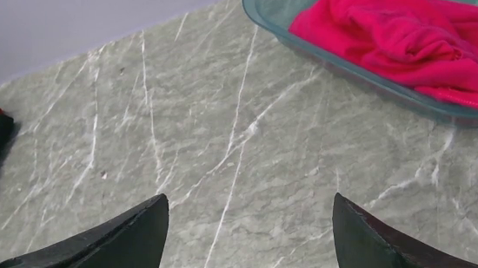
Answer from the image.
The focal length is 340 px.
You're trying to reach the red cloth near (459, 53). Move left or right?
right
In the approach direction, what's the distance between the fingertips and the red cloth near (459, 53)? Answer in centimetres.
Around 16.8 cm forward.
